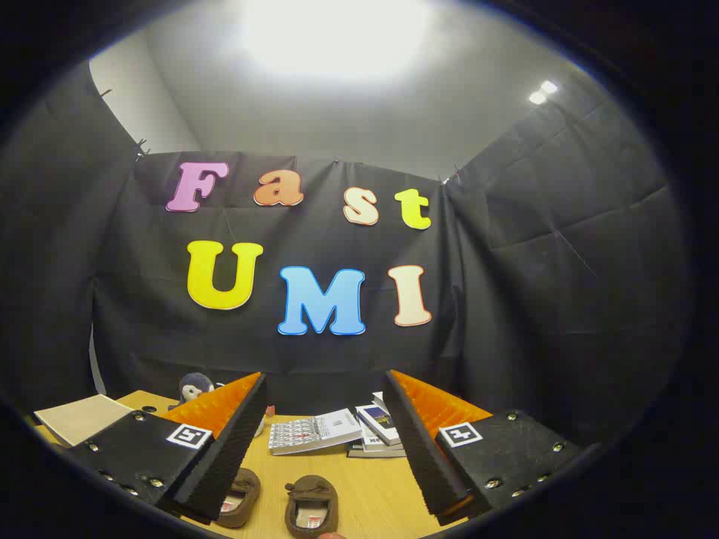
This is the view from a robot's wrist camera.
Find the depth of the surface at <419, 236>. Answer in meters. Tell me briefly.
About 1.23 m.

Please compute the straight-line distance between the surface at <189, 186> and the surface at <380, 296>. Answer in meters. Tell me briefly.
My estimate is 1.10 m.

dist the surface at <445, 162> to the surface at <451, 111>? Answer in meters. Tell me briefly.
0.80 m

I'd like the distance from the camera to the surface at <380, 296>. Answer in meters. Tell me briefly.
1.07 m, roughly.

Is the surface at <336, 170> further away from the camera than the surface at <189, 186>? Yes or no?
yes

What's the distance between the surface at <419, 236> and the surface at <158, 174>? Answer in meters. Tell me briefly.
Somewhere around 1.43 m.

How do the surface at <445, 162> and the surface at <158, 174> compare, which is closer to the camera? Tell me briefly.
Going with the surface at <158, 174>.

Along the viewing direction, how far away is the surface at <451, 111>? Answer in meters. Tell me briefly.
Somewhere near 1.86 m.

